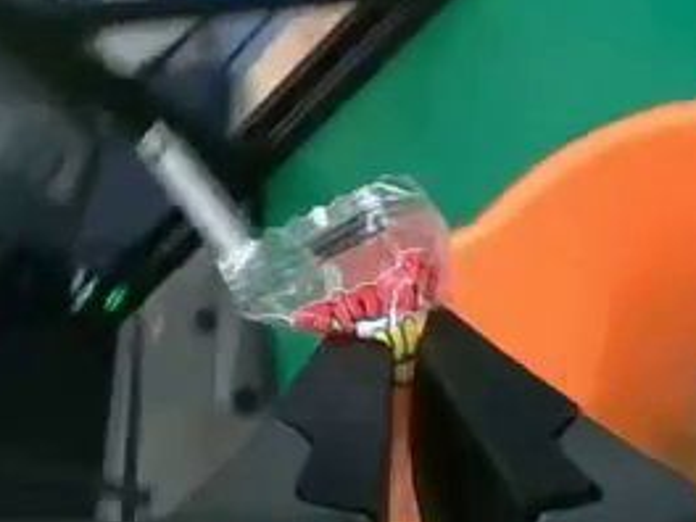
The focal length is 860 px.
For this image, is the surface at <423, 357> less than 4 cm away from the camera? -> no
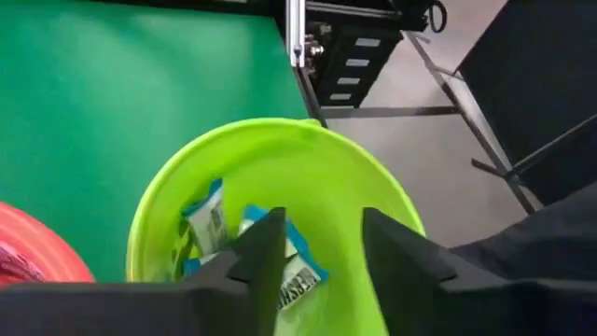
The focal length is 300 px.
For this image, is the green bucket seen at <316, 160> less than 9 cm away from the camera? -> no
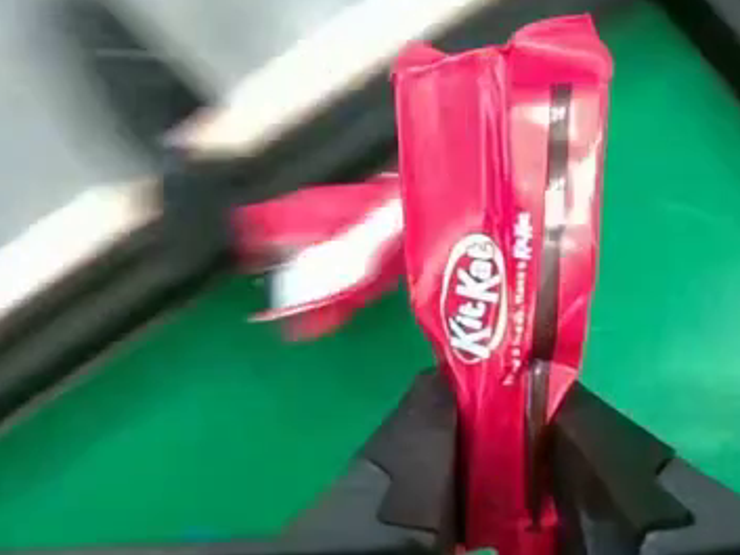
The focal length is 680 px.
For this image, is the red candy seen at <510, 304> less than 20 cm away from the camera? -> yes
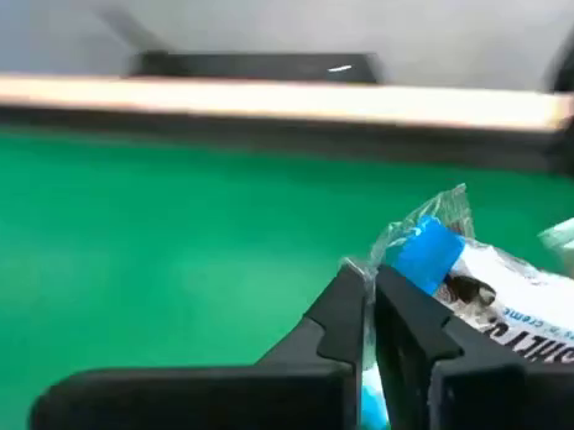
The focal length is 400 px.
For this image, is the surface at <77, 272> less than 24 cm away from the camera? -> no
